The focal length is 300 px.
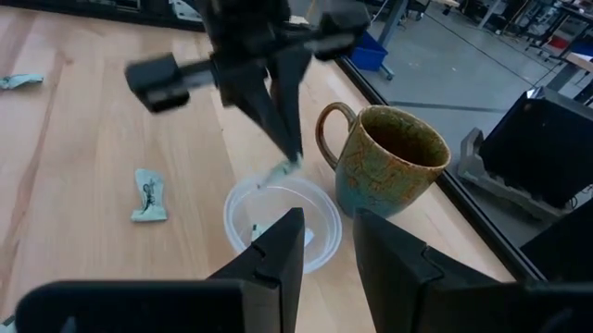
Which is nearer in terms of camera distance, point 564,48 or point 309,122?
point 309,122

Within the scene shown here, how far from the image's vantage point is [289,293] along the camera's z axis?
70mm

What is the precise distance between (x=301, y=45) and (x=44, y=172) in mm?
270

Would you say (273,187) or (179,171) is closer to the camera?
(273,187)

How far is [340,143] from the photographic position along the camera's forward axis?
0.449 meters

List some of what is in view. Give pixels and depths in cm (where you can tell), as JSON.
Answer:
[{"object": "mug", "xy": [384, 171], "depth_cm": 27.4}, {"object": "clear bowl", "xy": [277, 199]}]

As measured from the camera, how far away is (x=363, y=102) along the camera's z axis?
571 millimetres

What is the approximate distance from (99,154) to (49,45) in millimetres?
250

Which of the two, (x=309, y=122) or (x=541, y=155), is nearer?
(x=309, y=122)

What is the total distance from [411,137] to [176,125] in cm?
28.9

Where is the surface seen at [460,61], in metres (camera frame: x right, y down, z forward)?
(2.259, -1.512, 4.149)

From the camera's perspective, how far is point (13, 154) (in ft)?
0.940

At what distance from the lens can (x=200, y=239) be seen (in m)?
0.277

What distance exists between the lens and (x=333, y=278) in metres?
0.287

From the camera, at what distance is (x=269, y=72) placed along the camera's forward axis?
9.23 inches

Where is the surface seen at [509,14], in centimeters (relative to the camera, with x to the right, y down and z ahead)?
(341.6, -253.3, 481.6)

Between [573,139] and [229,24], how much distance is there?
2.152m

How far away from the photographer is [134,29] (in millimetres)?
535
